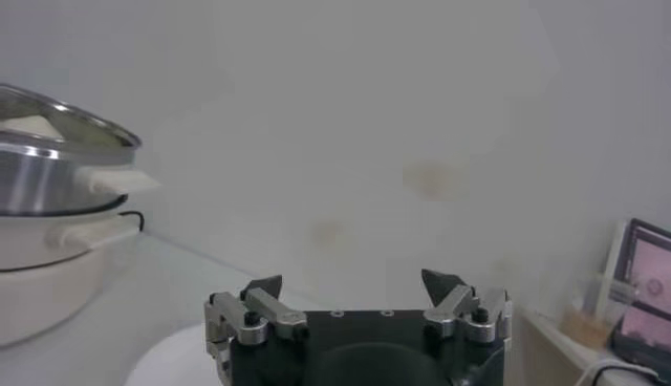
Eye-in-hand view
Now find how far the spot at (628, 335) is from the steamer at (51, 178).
About 91.5 centimeters

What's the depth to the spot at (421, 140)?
About 66.4 centimeters

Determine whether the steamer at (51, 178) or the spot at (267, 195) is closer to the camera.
The steamer at (51, 178)

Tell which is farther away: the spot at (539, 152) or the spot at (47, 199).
The spot at (539, 152)

